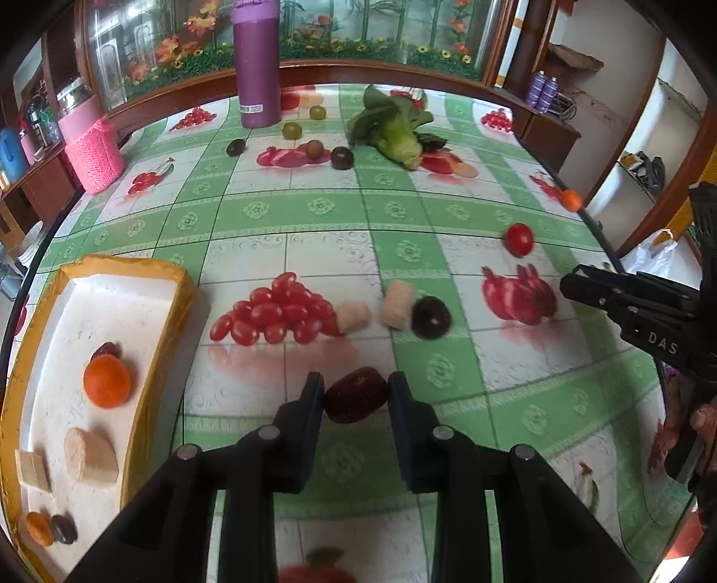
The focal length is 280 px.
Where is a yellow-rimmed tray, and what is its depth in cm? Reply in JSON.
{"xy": [123, 312], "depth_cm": 16.0}
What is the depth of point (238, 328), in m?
0.17
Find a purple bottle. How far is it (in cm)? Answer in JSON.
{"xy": [265, 102], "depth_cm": 28.9}
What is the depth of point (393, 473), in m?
0.13
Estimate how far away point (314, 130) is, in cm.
31.8
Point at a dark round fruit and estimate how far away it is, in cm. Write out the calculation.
Position in the image: (431, 320)
Edges: (431, 296), (431, 339)
Apparent size = 339 − 296 = 43 px
True size ≈ 2.7 cm
Depth = focal length × true size ÷ apparent size = 280 × 2.7 ÷ 43 = 17.6 cm
